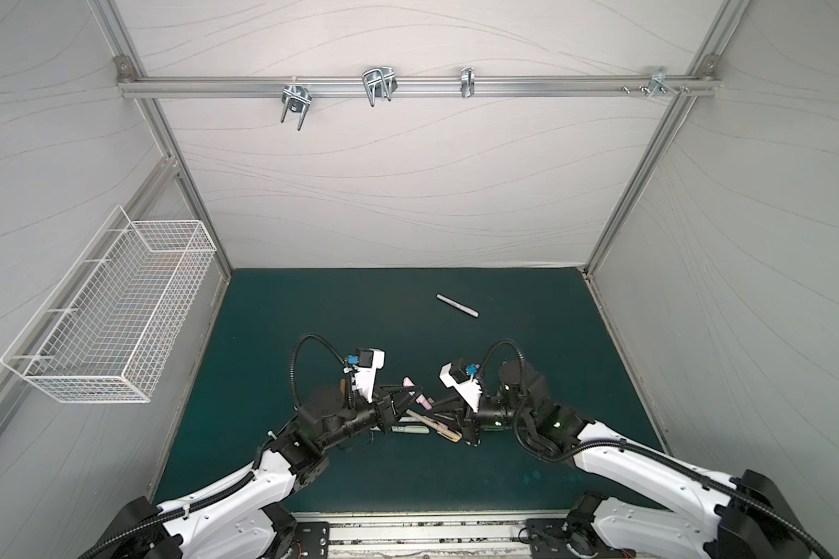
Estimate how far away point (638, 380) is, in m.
1.04
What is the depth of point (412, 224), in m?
1.15
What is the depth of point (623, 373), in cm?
101.9
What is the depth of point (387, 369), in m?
0.68
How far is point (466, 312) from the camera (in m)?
1.14
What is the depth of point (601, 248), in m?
1.19
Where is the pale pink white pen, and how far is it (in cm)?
(458, 305), 115.0 cm
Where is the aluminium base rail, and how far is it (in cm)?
(372, 543), 76.3 cm
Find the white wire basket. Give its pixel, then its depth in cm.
(114, 315), 71.3 cm
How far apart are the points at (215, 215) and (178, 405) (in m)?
0.53
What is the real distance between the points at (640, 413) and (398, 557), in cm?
66.9
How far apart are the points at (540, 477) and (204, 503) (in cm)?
67.6
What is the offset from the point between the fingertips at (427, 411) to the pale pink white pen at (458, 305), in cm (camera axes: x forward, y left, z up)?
40.0, -12.7, 20.8
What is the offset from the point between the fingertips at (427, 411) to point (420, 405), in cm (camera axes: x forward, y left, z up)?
-1.5, 1.4, 1.6
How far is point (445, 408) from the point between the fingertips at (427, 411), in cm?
5.5
